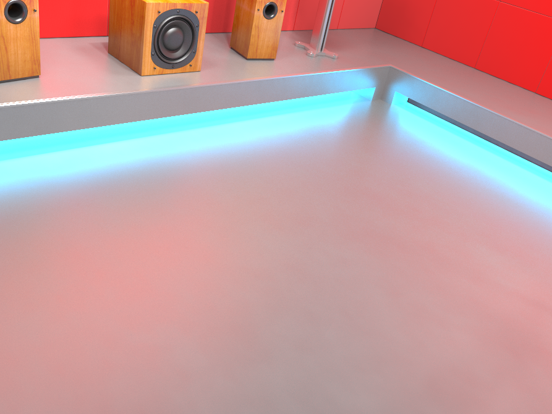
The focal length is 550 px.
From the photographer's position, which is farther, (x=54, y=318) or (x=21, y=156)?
(x=21, y=156)

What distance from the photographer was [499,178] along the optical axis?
3.11 metres

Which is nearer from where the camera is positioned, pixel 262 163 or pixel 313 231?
pixel 313 231

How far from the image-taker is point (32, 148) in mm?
2410

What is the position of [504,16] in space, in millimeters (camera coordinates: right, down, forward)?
(1638, -1370, 3921)

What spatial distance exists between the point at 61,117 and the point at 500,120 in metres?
2.47

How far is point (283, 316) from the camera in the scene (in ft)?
5.93

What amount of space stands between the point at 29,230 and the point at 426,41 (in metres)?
3.54

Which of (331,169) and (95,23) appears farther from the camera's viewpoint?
(95,23)

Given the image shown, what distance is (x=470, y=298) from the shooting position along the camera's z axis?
2.08m

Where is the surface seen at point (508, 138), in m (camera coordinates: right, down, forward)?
(1.40, -0.41, 3.29)

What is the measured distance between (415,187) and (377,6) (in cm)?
242

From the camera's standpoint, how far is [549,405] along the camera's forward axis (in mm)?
1692

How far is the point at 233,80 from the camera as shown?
9.52 ft

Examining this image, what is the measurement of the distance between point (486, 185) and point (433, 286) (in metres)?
1.12

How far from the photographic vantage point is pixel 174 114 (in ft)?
8.98

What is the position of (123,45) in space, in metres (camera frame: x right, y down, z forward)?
(-0.77, -0.82, 2.76)

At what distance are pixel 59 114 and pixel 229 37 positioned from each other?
63.1 inches

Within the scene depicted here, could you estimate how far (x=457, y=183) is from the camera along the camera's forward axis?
2.95 m

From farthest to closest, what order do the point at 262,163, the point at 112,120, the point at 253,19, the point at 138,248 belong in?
the point at 253,19
the point at 262,163
the point at 112,120
the point at 138,248

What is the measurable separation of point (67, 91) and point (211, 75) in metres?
0.80

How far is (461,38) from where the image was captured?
419cm

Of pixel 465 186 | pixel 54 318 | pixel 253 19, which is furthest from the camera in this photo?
pixel 253 19
